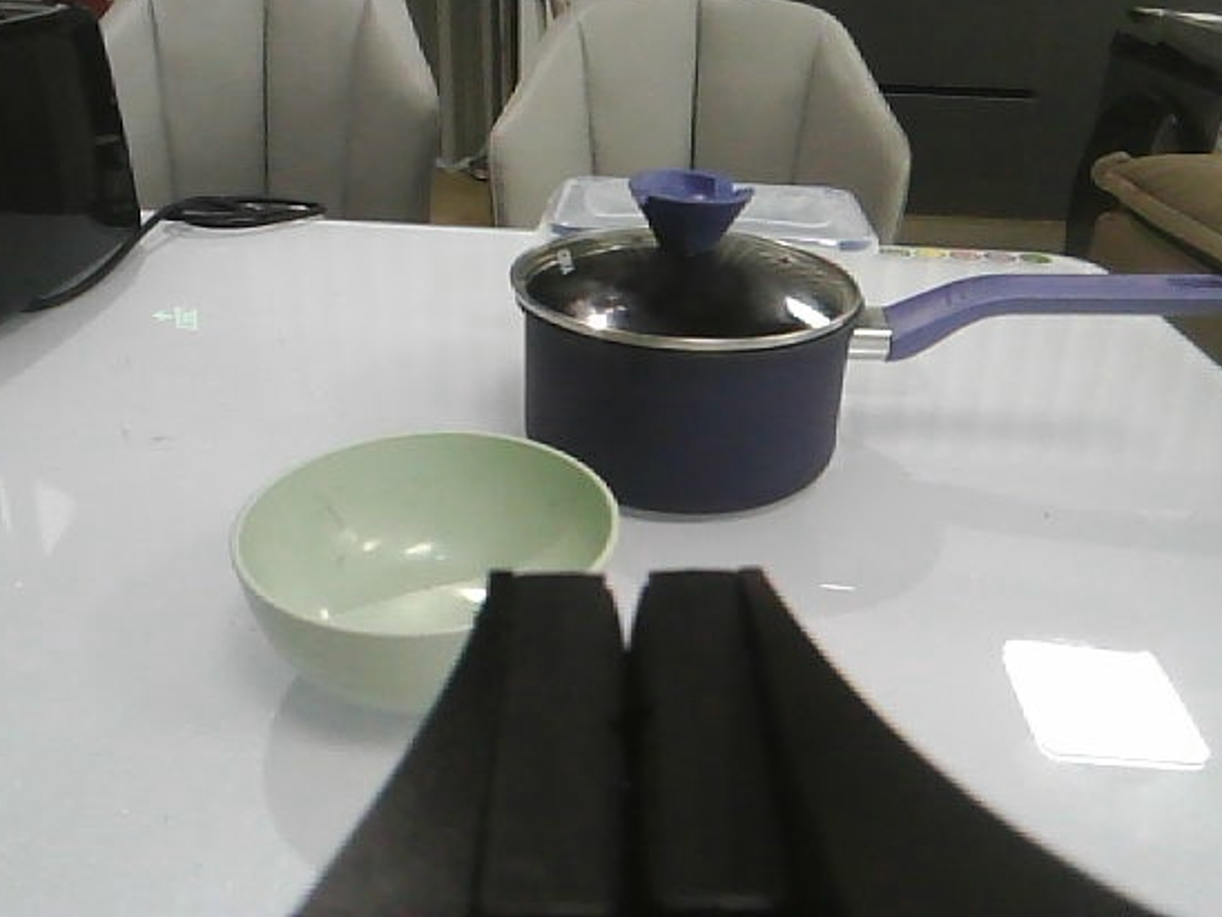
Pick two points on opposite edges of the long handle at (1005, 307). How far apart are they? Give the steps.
Physical size ≈ 15.7 cm
Edge pixels: (888, 325), (1212, 276)
Size in pixels = √((1212 - 888)² + (325 - 276)²) = 328 px
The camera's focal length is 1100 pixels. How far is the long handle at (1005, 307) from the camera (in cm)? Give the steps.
Depth = focal length · physical size / size in pixels = 1100 · 15.7 / 328 = 52.7 cm
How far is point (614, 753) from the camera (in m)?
0.087
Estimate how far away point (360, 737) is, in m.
0.377
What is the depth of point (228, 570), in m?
0.463
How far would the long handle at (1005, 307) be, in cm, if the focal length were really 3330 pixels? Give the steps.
Depth = focal length · physical size / size in pixels = 3330 · 15.7 / 328 = 159.4 cm
